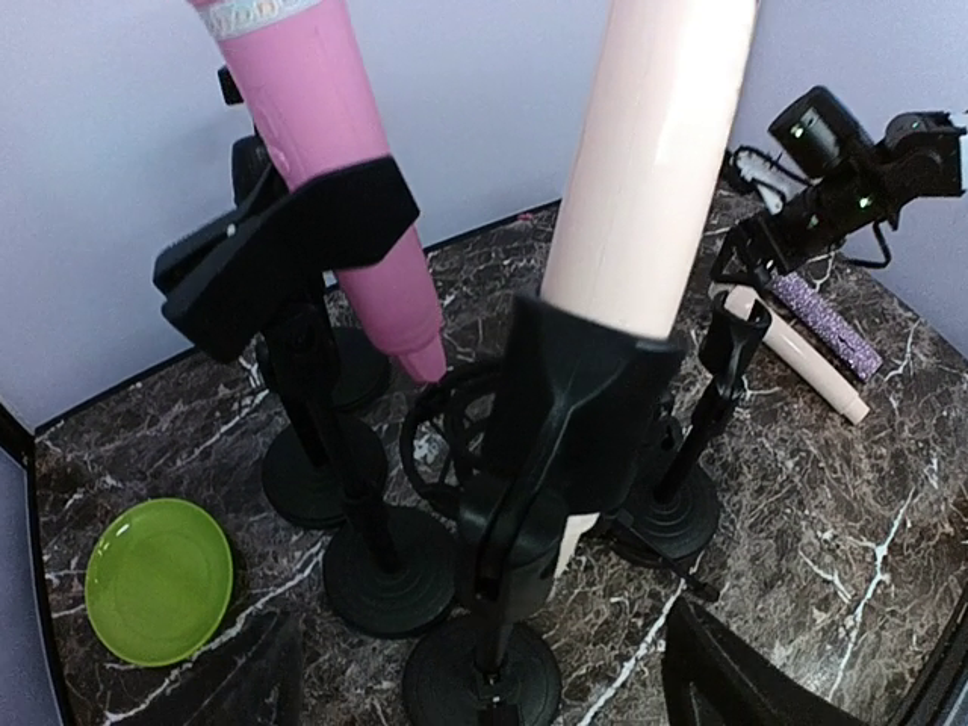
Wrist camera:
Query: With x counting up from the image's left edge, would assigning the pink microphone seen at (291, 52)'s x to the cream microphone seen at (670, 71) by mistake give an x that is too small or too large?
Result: too small
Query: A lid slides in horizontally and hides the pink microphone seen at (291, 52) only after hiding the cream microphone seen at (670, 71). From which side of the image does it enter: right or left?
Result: right
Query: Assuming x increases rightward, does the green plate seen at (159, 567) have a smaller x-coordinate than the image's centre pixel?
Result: yes
